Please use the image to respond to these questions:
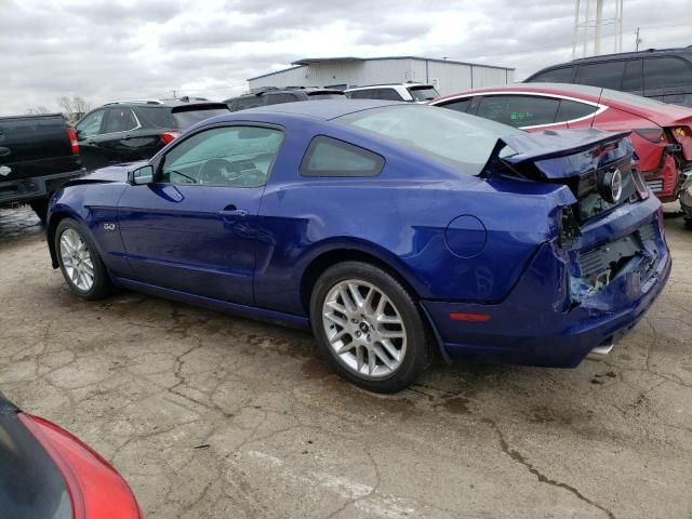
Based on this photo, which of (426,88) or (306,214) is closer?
(306,214)

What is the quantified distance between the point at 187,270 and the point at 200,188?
546 millimetres

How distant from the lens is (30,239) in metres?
7.47

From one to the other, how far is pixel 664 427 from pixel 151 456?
2352 mm

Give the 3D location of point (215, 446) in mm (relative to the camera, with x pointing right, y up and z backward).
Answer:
(-607, -869, -2715)

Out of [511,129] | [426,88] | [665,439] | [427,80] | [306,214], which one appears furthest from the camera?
[427,80]

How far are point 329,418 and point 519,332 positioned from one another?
1.02m

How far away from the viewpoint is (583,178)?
269cm

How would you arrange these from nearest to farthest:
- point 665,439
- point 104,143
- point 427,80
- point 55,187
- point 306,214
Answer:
1. point 665,439
2. point 306,214
3. point 55,187
4. point 104,143
5. point 427,80

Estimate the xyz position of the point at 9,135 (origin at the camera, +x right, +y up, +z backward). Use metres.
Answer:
(-4.04, 1.48, -6.98)

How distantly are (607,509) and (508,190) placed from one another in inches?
52.5

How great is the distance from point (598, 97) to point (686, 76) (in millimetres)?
3224

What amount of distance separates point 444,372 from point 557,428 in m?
0.73

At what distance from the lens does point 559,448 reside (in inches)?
101

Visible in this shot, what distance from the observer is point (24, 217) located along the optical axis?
9.35 metres

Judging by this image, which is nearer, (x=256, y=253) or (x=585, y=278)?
(x=585, y=278)

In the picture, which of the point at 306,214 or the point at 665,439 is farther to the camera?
the point at 306,214

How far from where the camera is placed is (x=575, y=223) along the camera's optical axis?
2553 millimetres

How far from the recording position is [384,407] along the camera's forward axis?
2.98 m

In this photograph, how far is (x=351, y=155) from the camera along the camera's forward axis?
10.0ft

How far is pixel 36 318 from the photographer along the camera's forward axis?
4.49 meters

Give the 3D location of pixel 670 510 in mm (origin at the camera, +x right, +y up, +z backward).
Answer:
(1207, -934, -2164)

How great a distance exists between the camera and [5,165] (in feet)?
22.9
